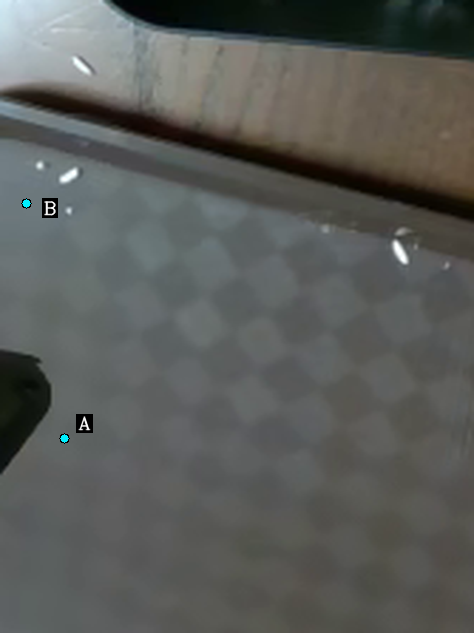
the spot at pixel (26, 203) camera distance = 26.3cm
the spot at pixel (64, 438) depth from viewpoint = 29.1cm
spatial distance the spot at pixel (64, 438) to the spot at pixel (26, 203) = 7.2cm
